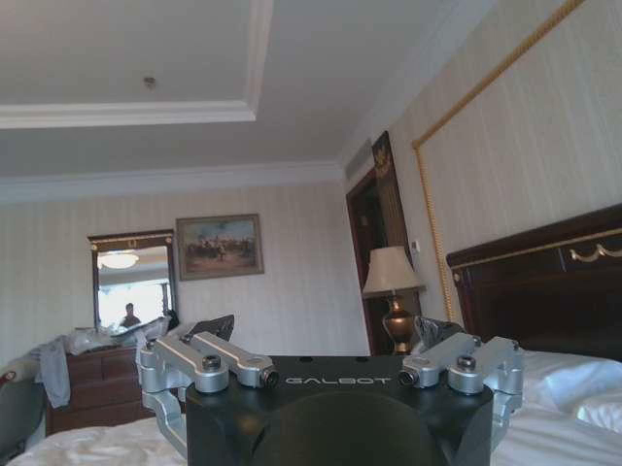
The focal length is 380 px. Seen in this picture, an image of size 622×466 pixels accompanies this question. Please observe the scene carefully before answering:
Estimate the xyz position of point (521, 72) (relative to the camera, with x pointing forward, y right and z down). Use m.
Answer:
(1.665, 0.943, -0.724)

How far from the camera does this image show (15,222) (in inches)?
133.56

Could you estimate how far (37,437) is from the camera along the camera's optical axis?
10.138 ft

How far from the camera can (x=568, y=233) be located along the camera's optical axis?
145.4cm

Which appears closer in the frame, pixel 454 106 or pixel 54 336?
pixel 454 106

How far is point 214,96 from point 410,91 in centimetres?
142.5

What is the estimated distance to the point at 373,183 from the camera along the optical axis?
3.48 meters

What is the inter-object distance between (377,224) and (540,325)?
2.36m

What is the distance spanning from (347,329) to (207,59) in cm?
270.2

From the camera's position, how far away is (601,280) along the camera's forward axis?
134.9cm

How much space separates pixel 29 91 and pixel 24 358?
6.107 feet

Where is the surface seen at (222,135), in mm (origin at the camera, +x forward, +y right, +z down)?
(3216, -723, -853)

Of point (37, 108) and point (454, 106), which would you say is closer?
point (454, 106)

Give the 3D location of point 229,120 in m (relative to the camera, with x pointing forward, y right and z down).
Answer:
(2.979, -0.609, -0.905)

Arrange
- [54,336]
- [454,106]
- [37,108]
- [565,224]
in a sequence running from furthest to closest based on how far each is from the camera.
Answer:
[54,336] → [37,108] → [454,106] → [565,224]

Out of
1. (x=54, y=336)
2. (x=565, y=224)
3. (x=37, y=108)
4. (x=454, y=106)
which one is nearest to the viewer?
(x=565, y=224)

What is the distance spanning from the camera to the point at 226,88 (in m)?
2.76

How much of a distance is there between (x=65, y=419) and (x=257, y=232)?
7.092 ft

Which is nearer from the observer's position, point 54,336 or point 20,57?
point 20,57

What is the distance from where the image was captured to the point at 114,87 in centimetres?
256.3

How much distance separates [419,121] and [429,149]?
0.725 feet

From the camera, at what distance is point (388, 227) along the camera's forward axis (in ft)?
10.21

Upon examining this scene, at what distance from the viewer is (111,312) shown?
11.039 ft
